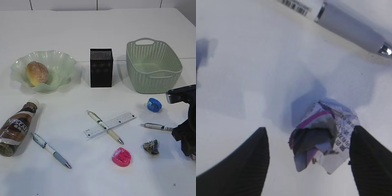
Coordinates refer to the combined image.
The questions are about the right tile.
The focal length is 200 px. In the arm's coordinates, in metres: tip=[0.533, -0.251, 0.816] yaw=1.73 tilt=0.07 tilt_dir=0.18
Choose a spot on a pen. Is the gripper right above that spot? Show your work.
Pen: at (354, 30)
Spot straight below the gripper: (308, 132)
Gap right in the image ~ 0.025 m
Gap up in the image ~ 0.057 m
Image right, in the arm's axes = (cos(yaw), sin(yaw)) = (cos(1.73), sin(1.73)) = (-0.159, 0.987)
Image up, in the arm's axes = (-sin(yaw), cos(yaw)) = (-0.987, -0.159)
Move = gap right * image right + gap up * image up = 0.025 * (-0.159, 0.987) + 0.057 * (-0.987, -0.159) = (-0.060, 0.016) m
New position = tip + move = (0.533, -0.251) + (-0.060, 0.016) = (0.473, -0.235) m
Length of the move = sqrt((-0.060)**2 + 0.016**2) = 0.062 m
Lined up (within 0.02 m)? 0.062 >= 0.02, so no
